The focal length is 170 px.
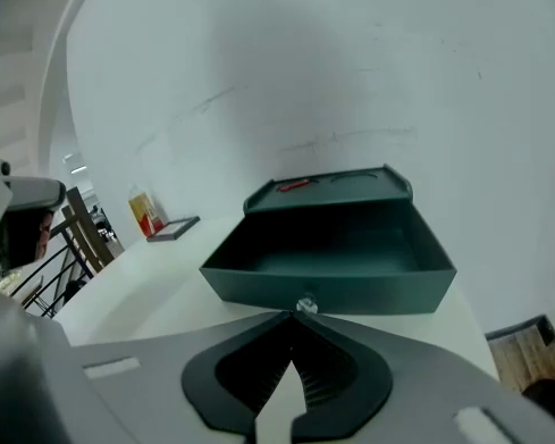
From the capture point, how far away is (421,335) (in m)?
0.108

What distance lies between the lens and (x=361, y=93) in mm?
241

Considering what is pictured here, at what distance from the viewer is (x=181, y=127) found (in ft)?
1.260

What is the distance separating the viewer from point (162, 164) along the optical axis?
45.7 cm

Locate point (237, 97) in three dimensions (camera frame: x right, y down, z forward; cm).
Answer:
(-8.6, -25.7, 31.1)

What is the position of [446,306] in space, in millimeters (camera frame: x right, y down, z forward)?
(175, 87, 117)

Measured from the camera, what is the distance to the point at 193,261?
314 millimetres

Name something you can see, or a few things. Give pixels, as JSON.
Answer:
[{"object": "small shiny knob", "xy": [304, 306]}]

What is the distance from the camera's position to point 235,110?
1.072ft

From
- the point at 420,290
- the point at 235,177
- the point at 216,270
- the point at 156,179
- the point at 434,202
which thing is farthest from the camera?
the point at 156,179

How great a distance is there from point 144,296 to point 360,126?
500 millimetres

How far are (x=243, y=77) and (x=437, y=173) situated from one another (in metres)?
0.429

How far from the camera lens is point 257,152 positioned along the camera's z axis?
0.358 metres

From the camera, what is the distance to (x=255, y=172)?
1.249 feet

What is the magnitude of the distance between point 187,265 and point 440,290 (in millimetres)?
381

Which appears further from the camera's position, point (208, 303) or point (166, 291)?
point (166, 291)

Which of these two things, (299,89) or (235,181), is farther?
(235,181)

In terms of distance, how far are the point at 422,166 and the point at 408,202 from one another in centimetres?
16.0
